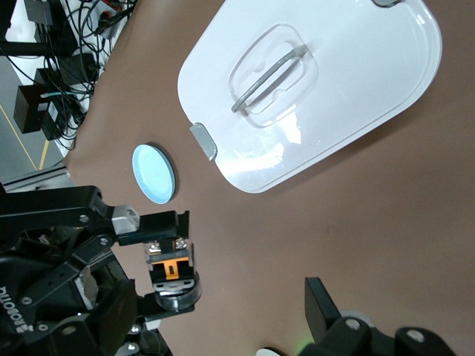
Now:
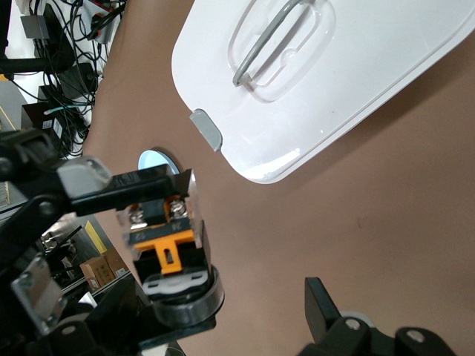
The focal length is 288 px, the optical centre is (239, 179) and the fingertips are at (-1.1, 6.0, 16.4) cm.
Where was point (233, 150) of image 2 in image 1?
[225, 162]
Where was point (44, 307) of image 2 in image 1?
[89, 293]
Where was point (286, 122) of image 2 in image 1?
[273, 146]
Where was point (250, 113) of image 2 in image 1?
[243, 134]
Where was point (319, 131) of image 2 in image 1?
[298, 157]
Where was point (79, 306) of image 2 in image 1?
[104, 291]
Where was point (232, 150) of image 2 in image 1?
[225, 162]
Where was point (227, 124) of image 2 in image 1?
[222, 140]
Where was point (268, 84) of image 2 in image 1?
[260, 113]
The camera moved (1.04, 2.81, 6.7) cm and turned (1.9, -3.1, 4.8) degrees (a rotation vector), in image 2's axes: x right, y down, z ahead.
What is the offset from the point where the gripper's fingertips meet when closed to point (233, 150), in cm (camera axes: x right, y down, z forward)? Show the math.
Same point in image 1: (225, 162)
Lens distortion: small
With the camera's turn undone = (225, 162) rotated by (-1.9, 3.1, -4.8) degrees = (240, 172)
Disparity in y = 172 - 150 = 22 px
Pixels from centre = 172 - 179 = -7 px
Depth = (focal length * move down - pixels from centre * move ahead) / disparity = (288 * 2.81 - (-7) * 6.7) / 22 = (809.28 - (-46.9)) / 22 = 856.18 / 22 = 38.9 cm
Right of the camera = (x - centre x) * depth / focal length = (233 - 239) * 38.9 / 288 = -0.8 cm
Down from the camera = (y - centre y) * depth / focal length = (150 - 179) * 38.9 / 288 = -3.9 cm
From the fingertips = (right, down, depth) - fingertips = (-0.8, -3.9, 38.9) - (-1.1, 6.0, 16.4) = (0.3, -9.9, 22.5) cm
Would closing now pinch that exact spot? no
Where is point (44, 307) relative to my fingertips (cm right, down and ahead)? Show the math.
Same point in image 1: (89, 293)
Lens distortion: small
With the camera's turn undone = (89, 293) rotated by (-1.9, 3.1, -4.8) degrees = (117, 313)
Disparity in x = 117 - 44 = 73 px
Pixels from centre = 117 - 239 = -122 px
Depth = (focal length * move right - pixels from centre * move ahead) / disparity = (288 * 1.04 - (-122) * 6.7) / 73 = (299.52 - (-817.4)) / 73 = 1116.92 / 73 = 15.3 cm
Right of the camera ~ -10.5 cm
Down from the camera ~ 6.9 cm
From the fingertips = (right, down, depth) - fingertips = (-10.5, 6.9, 15.3) - (-1.1, 6.0, 16.4) = (-9.4, 0.9, -1.1) cm
Would closing now pinch that exact spot? no
